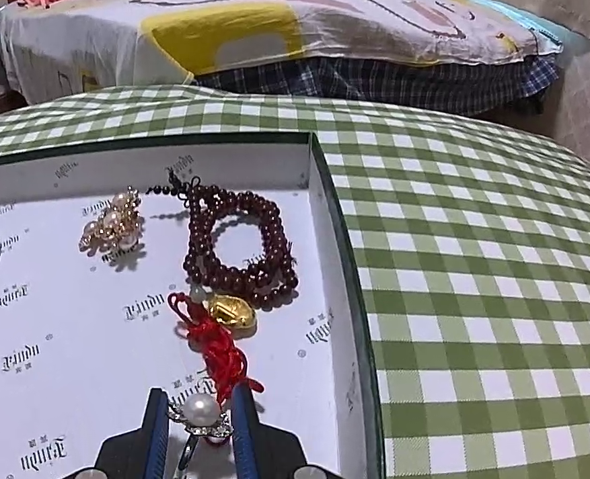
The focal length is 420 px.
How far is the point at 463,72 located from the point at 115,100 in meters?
0.764

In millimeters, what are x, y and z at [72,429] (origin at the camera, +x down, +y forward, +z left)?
(67, 119, 77)

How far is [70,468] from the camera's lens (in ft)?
0.353

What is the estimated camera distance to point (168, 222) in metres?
0.215

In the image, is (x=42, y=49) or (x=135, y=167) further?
(x=42, y=49)

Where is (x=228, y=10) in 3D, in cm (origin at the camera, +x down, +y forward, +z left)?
(-29.9, 47.2, 6.7)

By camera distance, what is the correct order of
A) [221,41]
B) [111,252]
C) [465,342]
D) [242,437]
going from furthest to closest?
[221,41] → [111,252] → [465,342] → [242,437]

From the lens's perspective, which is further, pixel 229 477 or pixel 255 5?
pixel 255 5

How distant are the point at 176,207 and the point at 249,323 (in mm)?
97

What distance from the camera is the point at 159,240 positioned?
20.2 centimetres

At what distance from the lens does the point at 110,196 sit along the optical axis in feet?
0.765

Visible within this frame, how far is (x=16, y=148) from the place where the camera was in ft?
0.992

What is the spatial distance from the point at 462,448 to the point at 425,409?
0.021m

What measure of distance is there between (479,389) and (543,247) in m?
0.128

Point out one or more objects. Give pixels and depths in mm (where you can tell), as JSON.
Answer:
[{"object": "red knotted cord", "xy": [221, 350]}, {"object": "pearl ring", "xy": [201, 415]}, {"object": "shallow white-lined box", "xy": [332, 255], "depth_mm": 173}]

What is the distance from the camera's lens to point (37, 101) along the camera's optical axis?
106.5cm

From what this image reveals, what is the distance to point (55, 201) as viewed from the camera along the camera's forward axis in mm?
230

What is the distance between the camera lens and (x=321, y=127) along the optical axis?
1.014ft
